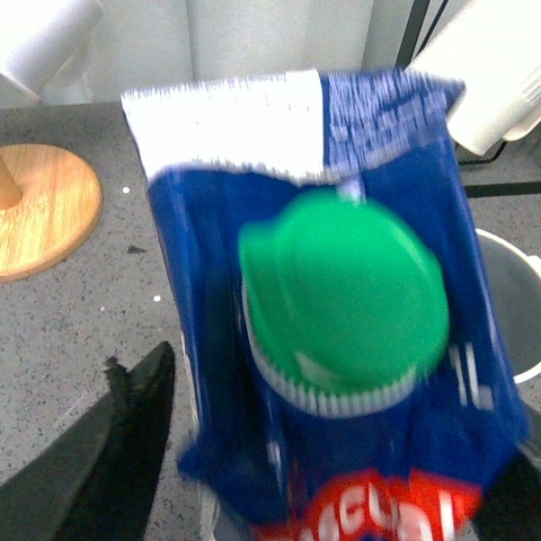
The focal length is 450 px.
Input: How much approach distance remains between the fingertips and the wooden mug tree at <3, 207>? [millimetres] Return JSON.
Output: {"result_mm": 223}
Input: Work out how far the green cap at <346, 295> is from the camera's viewpoint. [millimetres] Return JSON.
Output: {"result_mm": 64}
Input: Do I correct left or right to get aligned with the wooden mug tree at <3, 207>? Return JSON.
Output: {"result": "left"}
